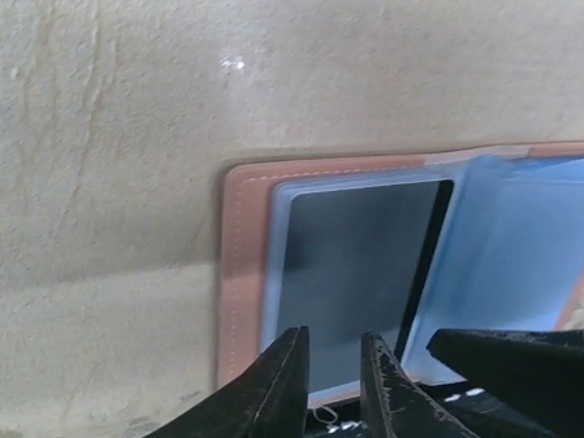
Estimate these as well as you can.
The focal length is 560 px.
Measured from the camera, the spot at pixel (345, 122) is 15.3 centimeters away.
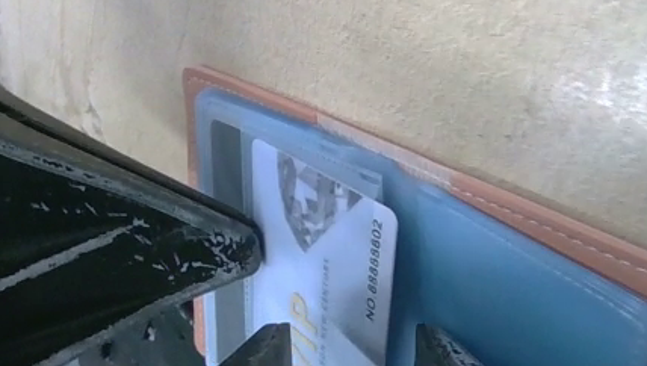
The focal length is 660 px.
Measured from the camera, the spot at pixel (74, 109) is 28.8 centimeters away.
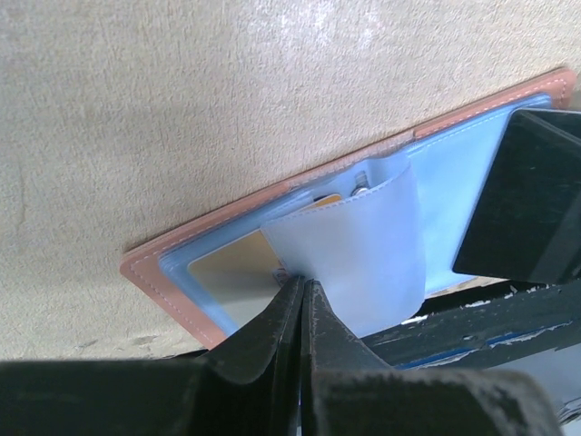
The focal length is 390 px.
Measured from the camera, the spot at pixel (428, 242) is 16.2 centimeters away.
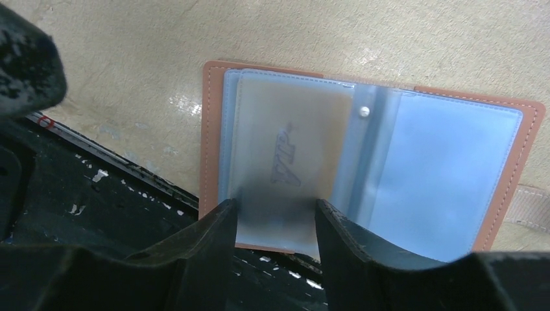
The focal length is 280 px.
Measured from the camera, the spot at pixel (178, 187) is 16.6 centimeters away.
